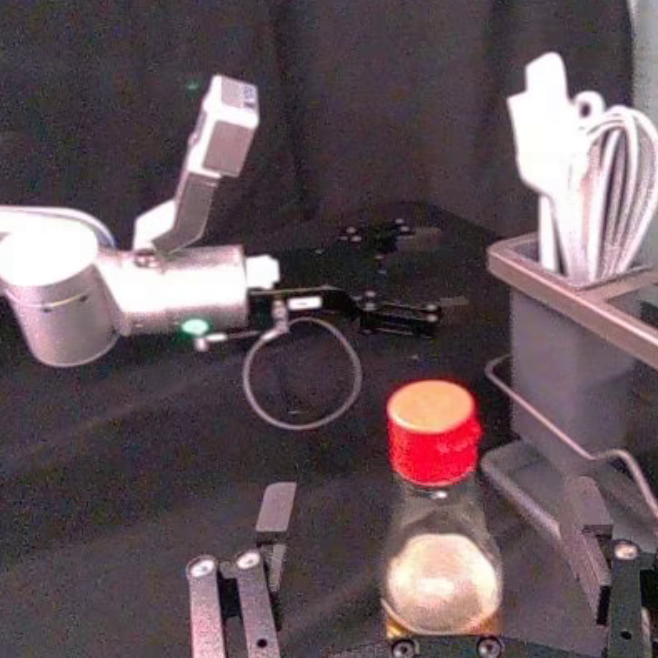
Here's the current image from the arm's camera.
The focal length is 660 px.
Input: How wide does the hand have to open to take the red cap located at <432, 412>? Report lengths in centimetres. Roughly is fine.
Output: 3 centimetres
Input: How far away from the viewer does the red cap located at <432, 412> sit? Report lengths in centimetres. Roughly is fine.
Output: 22 centimetres
